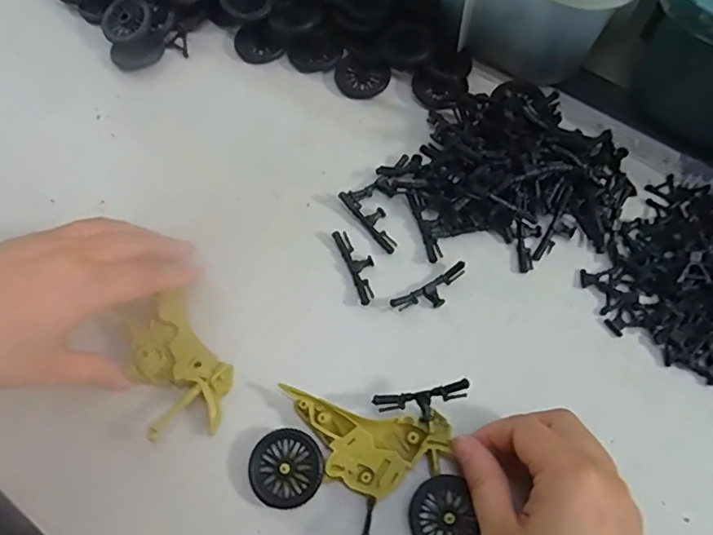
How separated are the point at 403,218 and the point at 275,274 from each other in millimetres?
85

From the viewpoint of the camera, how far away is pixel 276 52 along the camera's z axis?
1.291 feet

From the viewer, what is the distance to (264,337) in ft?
1.028

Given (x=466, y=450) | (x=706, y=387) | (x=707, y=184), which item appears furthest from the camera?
(x=707, y=184)

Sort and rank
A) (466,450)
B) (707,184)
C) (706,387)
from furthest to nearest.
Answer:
(707,184) → (706,387) → (466,450)

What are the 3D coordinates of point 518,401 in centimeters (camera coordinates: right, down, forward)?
(8.6, 7.2, 29.6)

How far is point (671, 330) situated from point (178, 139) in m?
0.323

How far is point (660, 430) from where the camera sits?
293 mm

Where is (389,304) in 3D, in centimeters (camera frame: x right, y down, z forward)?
(1.9, 2.1, 32.0)

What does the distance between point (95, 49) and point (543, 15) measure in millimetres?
306

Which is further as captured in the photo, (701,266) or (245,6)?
(245,6)

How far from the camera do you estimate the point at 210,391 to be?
0.296m

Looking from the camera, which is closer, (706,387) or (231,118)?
(706,387)

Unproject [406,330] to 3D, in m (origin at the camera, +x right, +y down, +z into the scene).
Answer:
(0.028, 0.036, 0.315)

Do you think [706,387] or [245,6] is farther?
[245,6]

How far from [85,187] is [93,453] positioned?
0.167m

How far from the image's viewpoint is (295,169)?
360 mm

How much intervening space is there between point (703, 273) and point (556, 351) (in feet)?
0.295

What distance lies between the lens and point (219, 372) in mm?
300

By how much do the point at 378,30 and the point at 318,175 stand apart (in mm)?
112

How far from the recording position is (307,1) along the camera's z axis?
0.385 meters

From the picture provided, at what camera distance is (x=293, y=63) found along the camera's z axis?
0.393m

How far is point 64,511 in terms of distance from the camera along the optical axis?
27.9 cm
